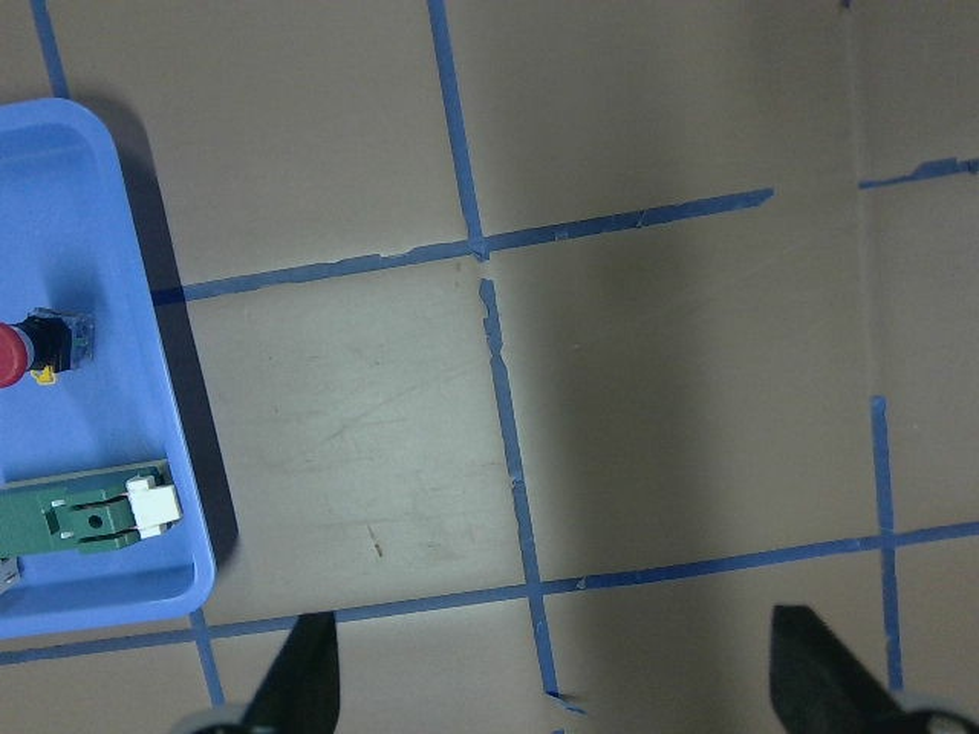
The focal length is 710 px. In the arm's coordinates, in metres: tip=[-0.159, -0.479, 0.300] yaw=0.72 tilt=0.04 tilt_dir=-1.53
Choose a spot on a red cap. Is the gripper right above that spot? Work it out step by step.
Red cap: pixel (11, 344)
Spot straight below the gripper: (528, 388)
Offset right in the image ≈ -0.288 m
Offset up in the image ≈ 0.041 m
Image right, in the arm's axes = (cos(yaw), sin(yaw)) = (cos(0.72), sin(0.72)) = (0.752, 0.659)
Image up, in the arm's axes = (-sin(yaw), cos(yaw)) = (-0.659, 0.752)
Move = offset right × image right + offset up × image up = -0.288 × (0.752, 0.659) + 0.041 × (-0.659, 0.752) = (-0.244, -0.159) m
New position = tip + move = (-0.159, -0.479) + (-0.244, -0.159) = (-0.403, -0.638) m
Distance to move = √((-0.244)² + (-0.159)²) = 0.291 m
Lined up (within 0.02 m)? 0.291 ≥ 0.02, so no
